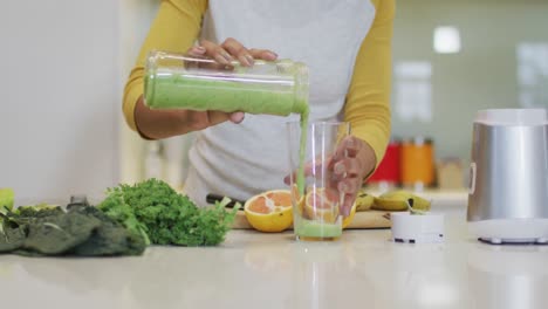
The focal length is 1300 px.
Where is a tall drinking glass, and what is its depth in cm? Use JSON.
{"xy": [315, 179], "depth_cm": 166.8}
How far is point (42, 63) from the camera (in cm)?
293.1
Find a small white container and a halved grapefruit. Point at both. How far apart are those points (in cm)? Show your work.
Small white container: pixel (417, 227), depth ≈ 169.5 cm
Halved grapefruit: pixel (269, 211), depth ≈ 181.8 cm
Offset across the image ≈ 19.4 cm
Depth offset = 181.8 - 169.5 = 12.3 cm
Distance = sqrt(offset across the image^2 + depth offset^2) = sqrt(19.4^2 + 12.3^2) = 23.0 cm
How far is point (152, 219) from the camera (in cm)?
161.0
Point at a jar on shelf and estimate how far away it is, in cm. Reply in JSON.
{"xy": [417, 163], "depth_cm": 362.4}
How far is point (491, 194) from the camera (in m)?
1.669
